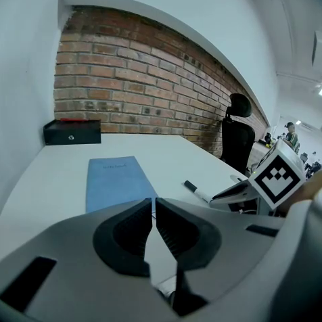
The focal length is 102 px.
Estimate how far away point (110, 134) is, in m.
0.547
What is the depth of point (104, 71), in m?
0.407
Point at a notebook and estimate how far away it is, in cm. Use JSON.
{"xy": [114, 182], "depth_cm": 23.5}
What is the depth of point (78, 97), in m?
0.407
